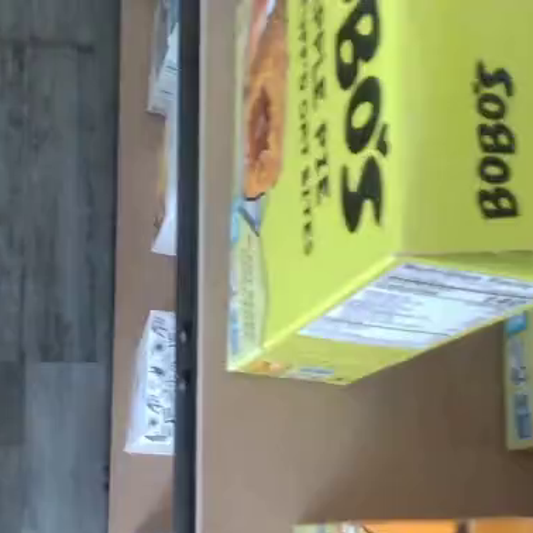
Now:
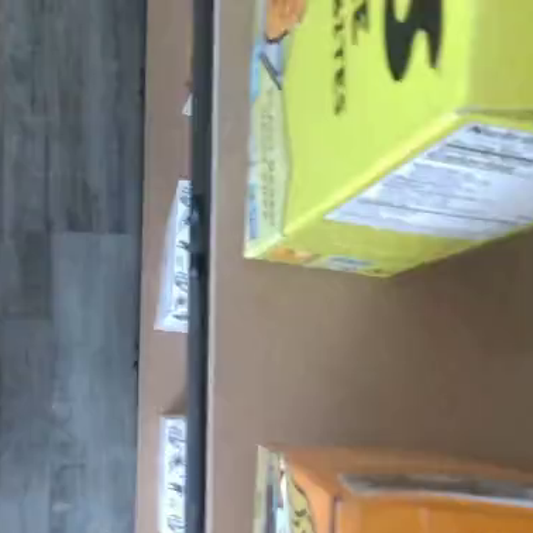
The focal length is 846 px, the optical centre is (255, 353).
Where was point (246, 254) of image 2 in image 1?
[228, 367]
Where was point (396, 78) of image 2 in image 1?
[352, 230]
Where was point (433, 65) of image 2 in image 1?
[378, 223]
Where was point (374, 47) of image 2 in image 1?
[334, 208]
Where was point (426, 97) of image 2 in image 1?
[373, 245]
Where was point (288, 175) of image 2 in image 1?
[267, 302]
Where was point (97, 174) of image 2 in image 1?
[70, 308]
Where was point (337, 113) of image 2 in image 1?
[307, 254]
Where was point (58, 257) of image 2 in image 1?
[31, 386]
